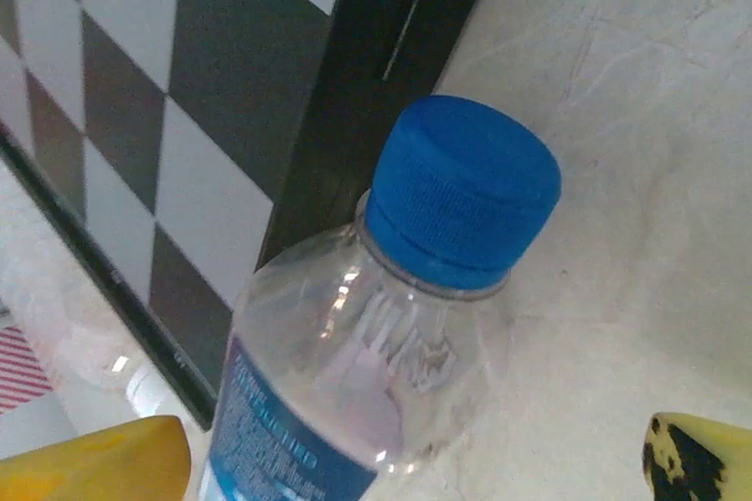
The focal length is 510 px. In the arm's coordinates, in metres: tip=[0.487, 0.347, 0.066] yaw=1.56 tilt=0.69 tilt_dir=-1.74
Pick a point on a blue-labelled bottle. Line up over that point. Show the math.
Blue-labelled bottle: pixel (368, 350)
Going straight down, the gripper lands at: (414, 441)
Offset right in the image ≈ -0.009 m
Offset up in the image ≈ 0.016 m
Image right, in the arm's axes = (cos(yaw), sin(yaw)) = (cos(1.56), sin(1.56)) = (0.011, 1.000)
Image up, in the arm's axes = (-sin(yaw), cos(yaw)) = (-1.000, 0.011)
Move = offset right × image right + offset up × image up = -0.009 × (0.011, 1.000) + 0.016 × (-1.000, 0.011) = (-0.016, -0.009) m
Target = tip + move = (0.487, 0.347) + (-0.016, -0.009) = (0.471, 0.338) m
Length of the move = √((-0.016)² + (-0.009)²) = 0.018 m
Lined up before moving (within 0.02 m)? 0.018 < 0.02, so yes
